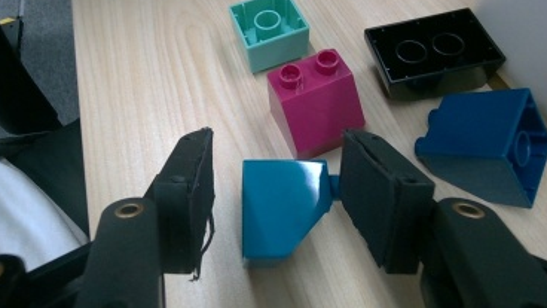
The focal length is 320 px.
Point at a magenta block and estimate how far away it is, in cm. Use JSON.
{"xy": [315, 103], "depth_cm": 12.9}
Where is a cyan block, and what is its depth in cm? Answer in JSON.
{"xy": [280, 206], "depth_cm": 9.2}
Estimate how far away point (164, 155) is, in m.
0.154
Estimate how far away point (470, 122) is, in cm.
12.0
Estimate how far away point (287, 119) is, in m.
0.130
